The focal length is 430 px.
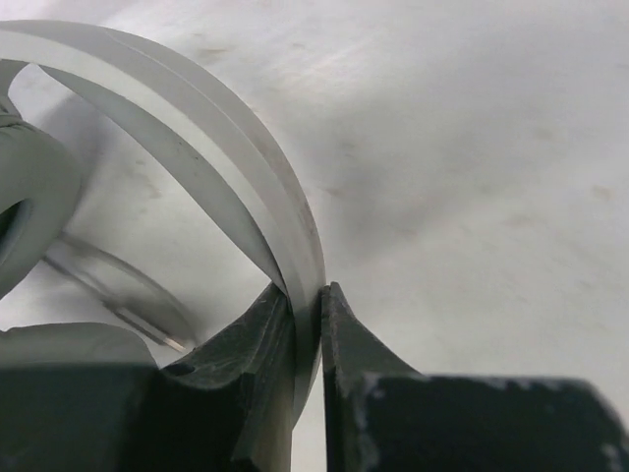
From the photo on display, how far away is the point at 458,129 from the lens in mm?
207

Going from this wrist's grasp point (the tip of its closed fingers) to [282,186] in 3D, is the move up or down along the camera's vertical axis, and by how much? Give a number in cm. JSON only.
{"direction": "up", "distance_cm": 3.3}

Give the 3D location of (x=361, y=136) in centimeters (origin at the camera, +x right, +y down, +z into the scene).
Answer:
(2.4, -5.0, 21.4)

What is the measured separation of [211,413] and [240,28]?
199 mm

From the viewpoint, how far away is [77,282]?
0.846 ft

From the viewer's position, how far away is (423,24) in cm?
19.5

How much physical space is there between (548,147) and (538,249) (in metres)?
0.053

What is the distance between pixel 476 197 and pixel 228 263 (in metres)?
0.139

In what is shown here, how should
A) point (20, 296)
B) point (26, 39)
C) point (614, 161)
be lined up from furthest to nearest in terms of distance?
point (20, 296), point (614, 161), point (26, 39)

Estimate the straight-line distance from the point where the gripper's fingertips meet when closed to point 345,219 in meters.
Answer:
0.085

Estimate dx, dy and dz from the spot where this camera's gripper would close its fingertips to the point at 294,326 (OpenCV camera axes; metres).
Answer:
(-0.003, 0.007, -0.031)

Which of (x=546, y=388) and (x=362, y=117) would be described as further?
(x=362, y=117)

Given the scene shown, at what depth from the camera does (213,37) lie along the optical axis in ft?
0.679

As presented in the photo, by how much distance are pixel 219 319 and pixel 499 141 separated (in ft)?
0.599

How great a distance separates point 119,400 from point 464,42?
0.688 ft

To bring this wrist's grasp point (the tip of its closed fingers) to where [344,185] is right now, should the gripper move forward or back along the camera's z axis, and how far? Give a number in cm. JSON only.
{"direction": "forward", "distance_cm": 7.3}

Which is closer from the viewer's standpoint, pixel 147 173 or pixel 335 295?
pixel 335 295

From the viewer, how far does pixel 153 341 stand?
0.858 ft

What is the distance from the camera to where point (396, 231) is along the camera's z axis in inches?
8.92

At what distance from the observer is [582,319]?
0.230m

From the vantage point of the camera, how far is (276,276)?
0.412ft

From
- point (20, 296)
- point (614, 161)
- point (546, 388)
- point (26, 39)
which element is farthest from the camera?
point (20, 296)

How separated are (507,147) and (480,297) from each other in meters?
0.082

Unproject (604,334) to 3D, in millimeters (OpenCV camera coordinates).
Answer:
(162, 55, 232)

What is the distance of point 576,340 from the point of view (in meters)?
0.235

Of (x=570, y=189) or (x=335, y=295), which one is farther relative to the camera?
(x=570, y=189)

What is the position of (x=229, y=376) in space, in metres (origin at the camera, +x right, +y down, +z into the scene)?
(-0.014, 0.023, 0.069)
